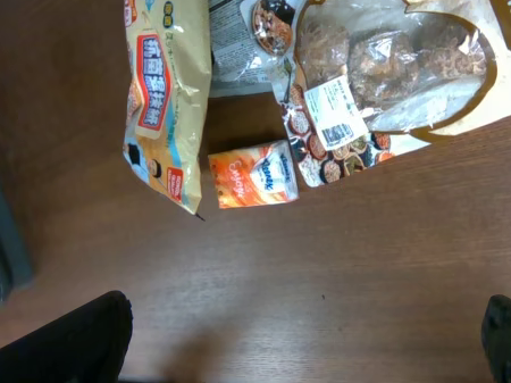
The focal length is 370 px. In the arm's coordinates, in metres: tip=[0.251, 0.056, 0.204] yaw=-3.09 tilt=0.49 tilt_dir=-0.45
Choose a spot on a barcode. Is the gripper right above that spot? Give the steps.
Barcode: at (335, 133)
Where the gripper would land: (423, 173)
Gap right in the image ≈ -0.065 m
Gap up in the image ≈ 0.029 m
Image right, in the arm's axes = (cos(yaw), sin(yaw)) = (cos(-3.09), sin(-3.09)) = (-0.999, -0.052)
Image up, in the arm's axes = (-sin(yaw), cos(yaw)) = (0.052, -0.999)
Move = gap right × image right + gap up × image up = -0.065 × (-0.999, -0.052) + 0.029 × (0.052, -0.999) = (0.066, -0.026) m
Target = tip + move = (0.251, 0.056) + (0.066, -0.026) = (0.317, 0.030) m
Length of the move = √(0.066² + (-0.026)²) = 0.071 m
Lined up (within 0.02 m)? 0.071 ≥ 0.02, so no
